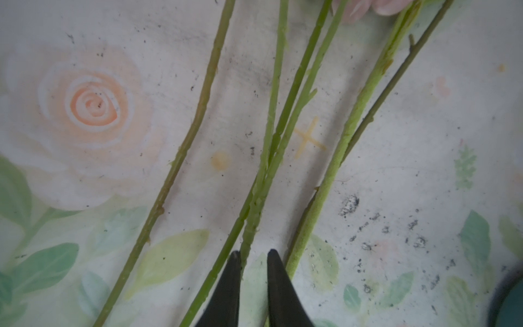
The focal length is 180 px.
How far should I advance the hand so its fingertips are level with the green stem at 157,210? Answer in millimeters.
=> 33 millimeters
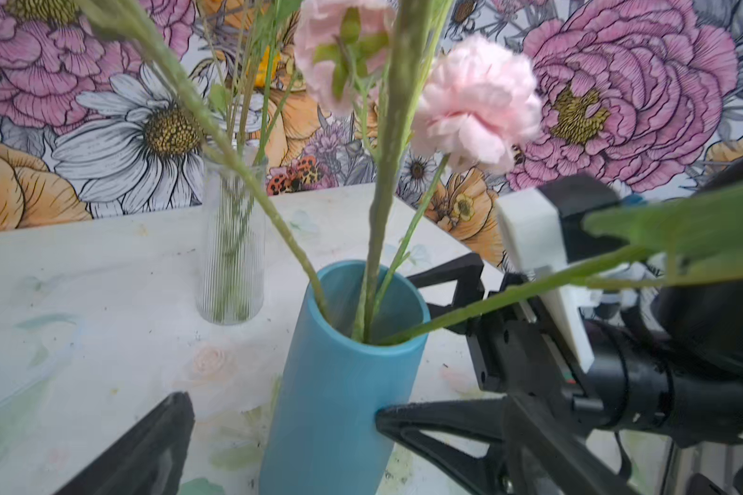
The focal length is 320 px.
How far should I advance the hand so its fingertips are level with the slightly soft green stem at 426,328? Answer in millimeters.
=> 63 millimeters
